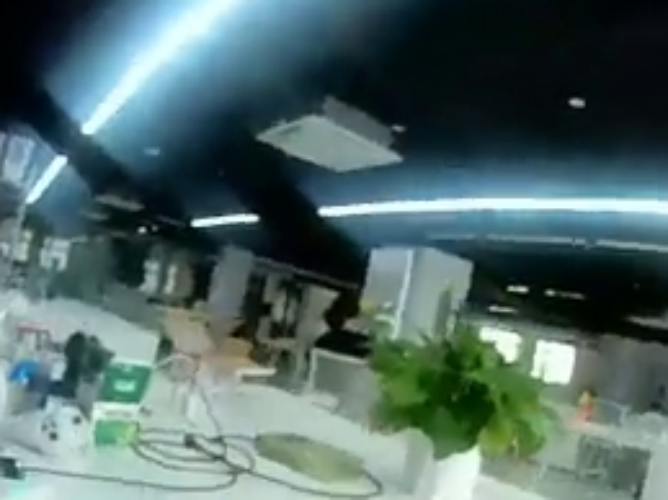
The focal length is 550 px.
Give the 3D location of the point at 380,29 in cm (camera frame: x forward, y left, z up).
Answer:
(314.6, -24.8, 135.4)

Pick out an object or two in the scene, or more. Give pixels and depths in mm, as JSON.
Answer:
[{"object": "potted plant", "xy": [452, 403], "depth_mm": 864}]

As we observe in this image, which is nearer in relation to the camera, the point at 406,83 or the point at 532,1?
the point at 532,1

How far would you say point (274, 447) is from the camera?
3.283 ft

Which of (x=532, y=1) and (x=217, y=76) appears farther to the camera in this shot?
(x=217, y=76)

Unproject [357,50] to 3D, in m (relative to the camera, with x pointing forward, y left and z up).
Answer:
(3.419, -0.124, 1.314)

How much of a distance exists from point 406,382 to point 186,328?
3.211 feet

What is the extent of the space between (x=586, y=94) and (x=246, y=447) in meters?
3.06

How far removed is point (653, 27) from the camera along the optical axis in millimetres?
2338

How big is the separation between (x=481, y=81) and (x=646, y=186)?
1.68 meters

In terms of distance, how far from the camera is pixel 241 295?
5452 millimetres

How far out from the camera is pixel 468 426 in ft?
2.79

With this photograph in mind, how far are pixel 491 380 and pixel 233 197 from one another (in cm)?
507.8

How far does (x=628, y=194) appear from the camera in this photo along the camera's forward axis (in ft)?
13.18

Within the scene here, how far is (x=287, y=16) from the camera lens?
10.534 ft

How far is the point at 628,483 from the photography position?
324.4cm

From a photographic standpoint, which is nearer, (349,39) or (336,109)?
(349,39)

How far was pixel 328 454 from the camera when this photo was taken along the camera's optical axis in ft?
3.27
